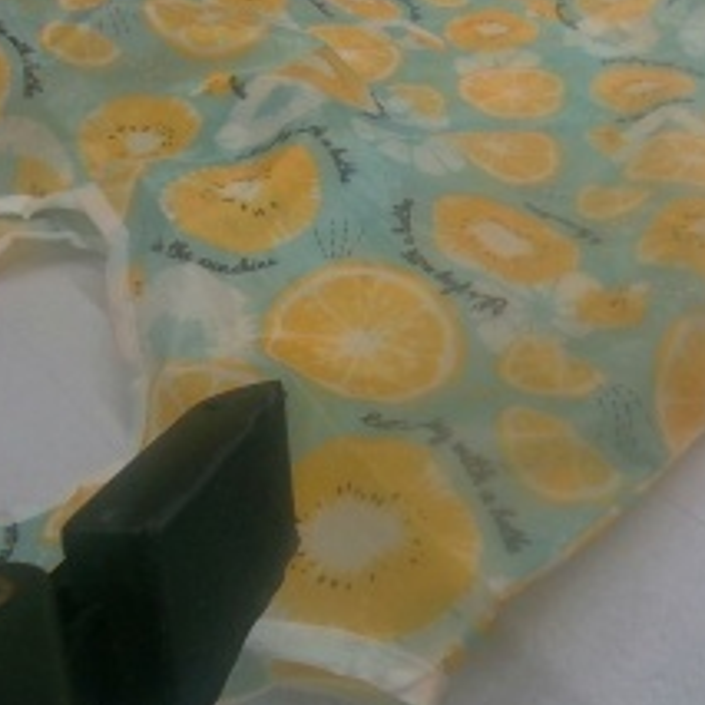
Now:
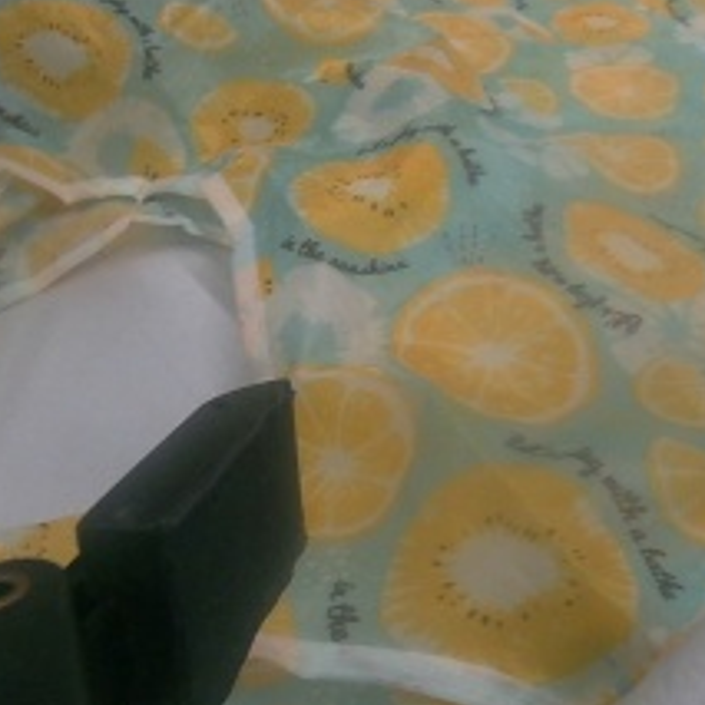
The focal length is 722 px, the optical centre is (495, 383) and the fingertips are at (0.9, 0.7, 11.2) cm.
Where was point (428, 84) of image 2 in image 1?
[306, 90]
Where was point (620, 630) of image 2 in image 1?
[462, 582]
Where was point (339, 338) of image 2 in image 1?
[208, 334]
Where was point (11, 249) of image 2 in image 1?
out of view
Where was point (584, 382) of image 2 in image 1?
[448, 362]
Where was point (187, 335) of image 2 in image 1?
[73, 346]
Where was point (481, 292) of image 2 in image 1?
[350, 284]
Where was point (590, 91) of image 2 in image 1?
[479, 93]
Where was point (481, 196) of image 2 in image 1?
[352, 193]
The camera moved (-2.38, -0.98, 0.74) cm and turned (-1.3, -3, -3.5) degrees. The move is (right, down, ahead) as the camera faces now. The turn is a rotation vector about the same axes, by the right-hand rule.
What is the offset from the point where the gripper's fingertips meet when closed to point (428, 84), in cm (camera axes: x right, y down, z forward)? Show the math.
Match in image 1: (306, 90)
Lens distortion: small
Without the rotation = (306, 90) rotated by (1.3, 3, 3.5) degrees = (363, 64)
Parallax in x = 363 − 428 = -65 px
Pixels from centre = 363 − 495 = -132 px
Depth = (focal length × move right − pixels from centre × move ahead) ÷ parallax = (722 × (-2.38) − (-132) × 0.74) ÷ (-65) = (-1718.36 − (-97.68)) ÷ (-65) = -1620.68 ÷ (-65) = 24.9 cm
Right of the camera = (x − centre x) × depth ÷ focal length = (428 − 495) × 24.9 ÷ 722 = -2.3 cm
Down from the camera = (y − centre y) × depth ÷ focal length = (84 − 383) × 24.9 ÷ 722 = -10.3 cm
Offset = (right, down, depth) − fingertips = (-2.3, -10.3, 24.9) − (0.9, 0.7, 11.2) = (-3.2, -11.0, 13.7) cm
Between the fingers? no
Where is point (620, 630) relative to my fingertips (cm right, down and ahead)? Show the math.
Match in image 1: (462, 582)
Lens distortion: small
Without the rotation = (462, 582) rotated by (1.3, 3, 3.5) degrees = (488, 563)
Parallax in x = 488 − 620 = -132 px
Pixels from centre = 488 − 495 = -7 px
Depth = (focal length × move right − pixels from centre × move ahead) ÷ parallax = (722 × (-2.38) − (-7) × 0.74) ÷ (-132) = (-1718.36 − (-5.18)) ÷ (-132) = -1713.18 ÷ (-132) = 13.0 cm
Right of the camera = (x − centre x) × depth ÷ focal length = (620 − 495) × 13.0 ÷ 722 = 2.3 cm
Down from the camera = (y − centre y) × depth ÷ focal length = (630 − 383) × 13.0 ÷ 722 = 4.4 cm
Offset = (right, down, depth) − fingertips = (2.3, 4.4, 13.0) − (0.9, 0.7, 11.2) = (1.4, 3.7, 1.8) cm
Between the fingers? no
